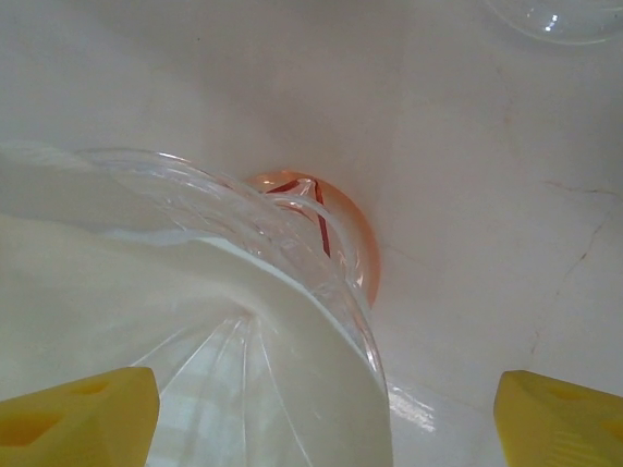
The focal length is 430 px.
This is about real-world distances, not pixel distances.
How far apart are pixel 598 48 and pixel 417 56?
8.9 centimetres

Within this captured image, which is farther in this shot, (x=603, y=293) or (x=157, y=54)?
(x=157, y=54)

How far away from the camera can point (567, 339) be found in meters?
0.227

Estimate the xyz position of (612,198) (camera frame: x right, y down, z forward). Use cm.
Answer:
(15.5, -1.8, 21.6)

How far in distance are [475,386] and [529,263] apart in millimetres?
76

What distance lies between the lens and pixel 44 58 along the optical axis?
25.9cm

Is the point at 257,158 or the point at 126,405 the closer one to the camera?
the point at 126,405

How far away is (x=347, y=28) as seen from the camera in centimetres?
22.8

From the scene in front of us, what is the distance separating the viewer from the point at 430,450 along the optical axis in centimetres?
24.7

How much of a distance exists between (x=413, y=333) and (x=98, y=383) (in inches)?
7.42

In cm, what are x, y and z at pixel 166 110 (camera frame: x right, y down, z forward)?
(-8.4, -7.1, 25.0)

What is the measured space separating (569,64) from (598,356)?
0.507ft

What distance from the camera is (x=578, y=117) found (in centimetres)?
21.4

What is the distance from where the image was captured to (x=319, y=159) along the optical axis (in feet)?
0.782

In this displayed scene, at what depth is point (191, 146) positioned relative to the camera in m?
0.250

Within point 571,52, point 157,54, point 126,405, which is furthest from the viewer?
point 157,54

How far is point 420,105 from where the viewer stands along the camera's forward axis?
0.743ft
